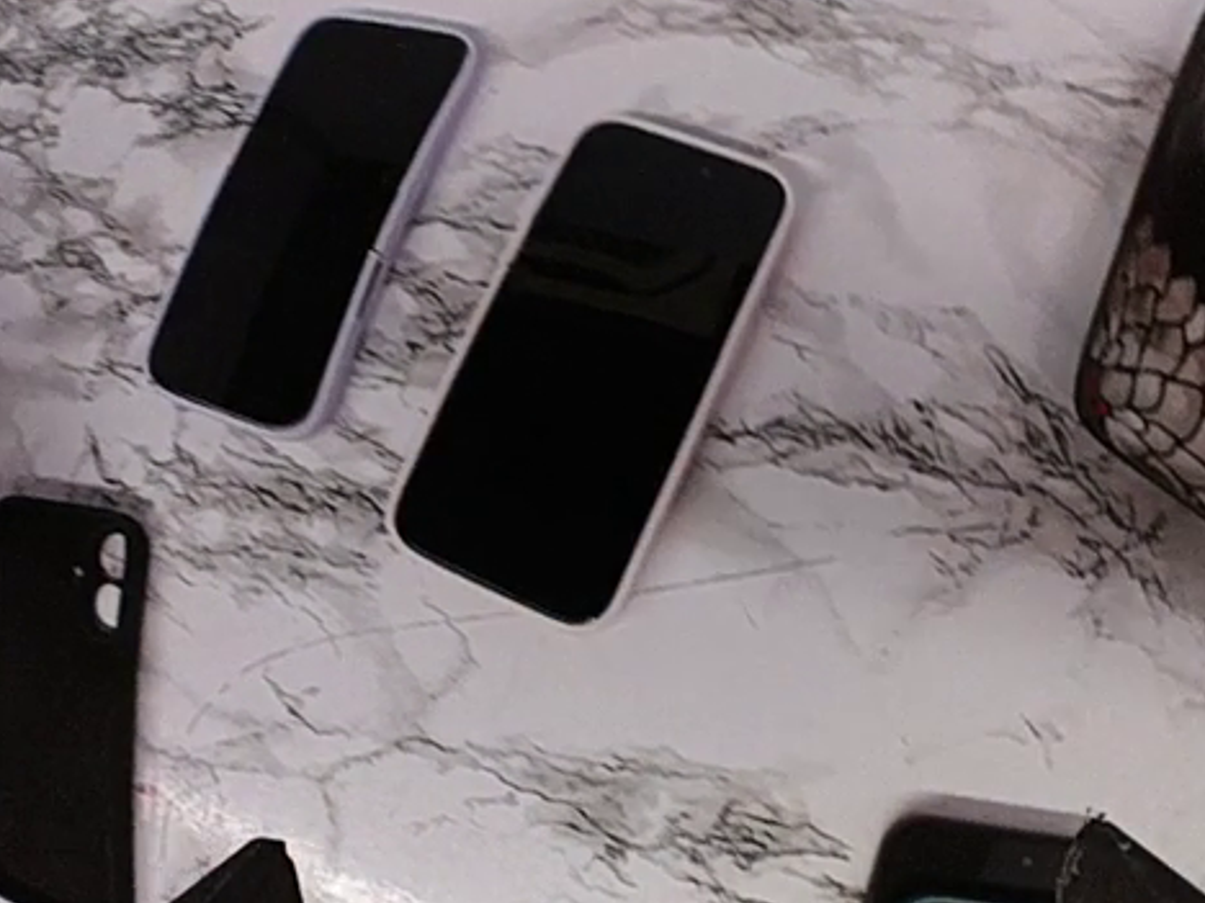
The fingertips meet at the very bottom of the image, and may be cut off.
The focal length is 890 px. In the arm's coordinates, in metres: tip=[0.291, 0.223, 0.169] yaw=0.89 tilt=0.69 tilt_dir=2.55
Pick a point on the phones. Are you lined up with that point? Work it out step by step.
Phones: at (596, 369)
Spot straight below the gripper: (717, 755)
Error right in the image: about -0.032 m
Error up in the image: about 0.109 m
Image right, in the arm's axes = (cos(yaw), sin(yaw)) = (cos(0.89), sin(0.89)) = (0.629, 0.777)
Image up, in the arm's axes = (-sin(yaw), cos(yaw)) = (-0.777, 0.629)
Move = error right * image right + error up * image up = -0.032 * (0.629, 0.777) + 0.109 * (-0.777, 0.629) = (-0.105, 0.044) m
Goal = tip + move = (0.291, 0.223) + (-0.105, 0.044) = (0.186, 0.267) m
Distance to move = sqrt((-0.105)^2 + 0.044^2) = 0.114 m
Lined up (within 0.02 m)? 0.114 >= 0.02, so no
